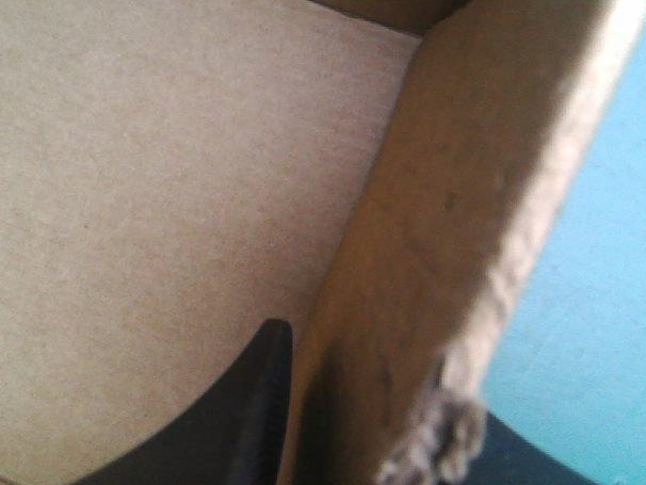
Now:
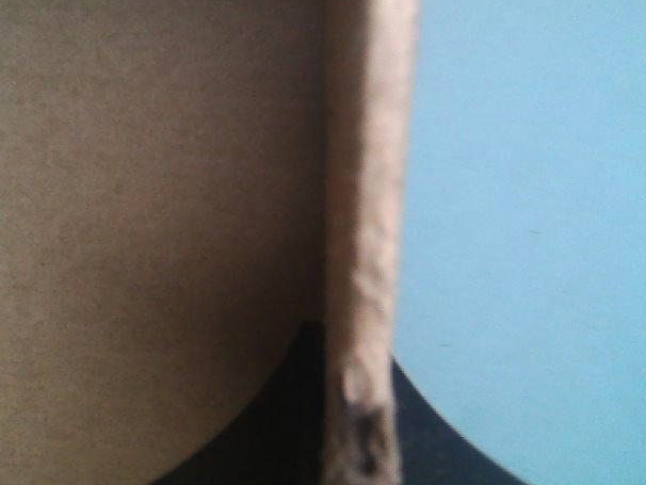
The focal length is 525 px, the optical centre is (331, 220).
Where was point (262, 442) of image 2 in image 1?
on the gripper
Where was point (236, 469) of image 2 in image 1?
on the gripper
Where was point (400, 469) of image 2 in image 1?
on the gripper
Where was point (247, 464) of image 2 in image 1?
on the gripper
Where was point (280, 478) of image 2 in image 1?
on the gripper
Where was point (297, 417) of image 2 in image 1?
on the gripper
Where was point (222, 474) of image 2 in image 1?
on the gripper
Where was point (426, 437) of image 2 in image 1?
on the gripper
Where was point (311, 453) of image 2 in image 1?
on the gripper
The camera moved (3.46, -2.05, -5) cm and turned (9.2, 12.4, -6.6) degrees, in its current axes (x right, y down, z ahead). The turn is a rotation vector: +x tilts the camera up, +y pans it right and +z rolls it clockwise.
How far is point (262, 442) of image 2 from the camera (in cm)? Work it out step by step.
Same point in image 1: it moves with the camera, so can't triangulate
Estimated depth ~ 7.2 cm
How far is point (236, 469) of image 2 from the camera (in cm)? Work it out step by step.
Same point in image 1: it moves with the camera, so can't triangulate
Estimated depth ~ 6.5 cm
